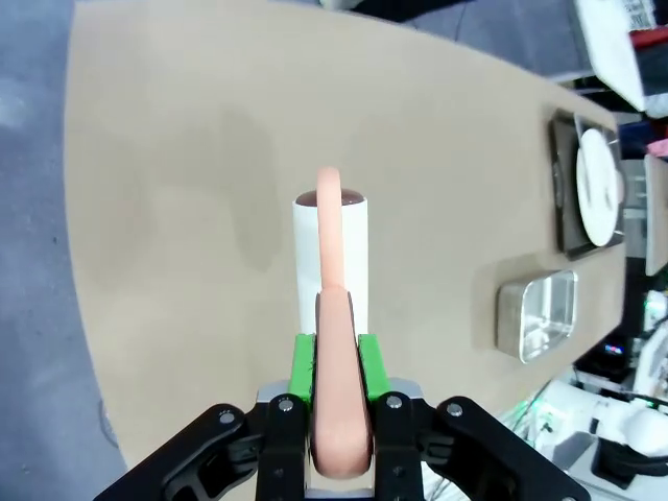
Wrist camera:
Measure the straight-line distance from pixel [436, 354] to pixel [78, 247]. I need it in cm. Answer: approx. 43.2 cm
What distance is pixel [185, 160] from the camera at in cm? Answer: approx. 31.4 cm
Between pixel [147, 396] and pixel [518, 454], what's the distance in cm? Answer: approx. 32.6 cm
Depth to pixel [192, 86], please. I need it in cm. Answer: approx. 30.8 cm
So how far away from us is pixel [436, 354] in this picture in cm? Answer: approx. 47.9 cm
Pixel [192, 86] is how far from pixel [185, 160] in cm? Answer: approx. 7.1 cm
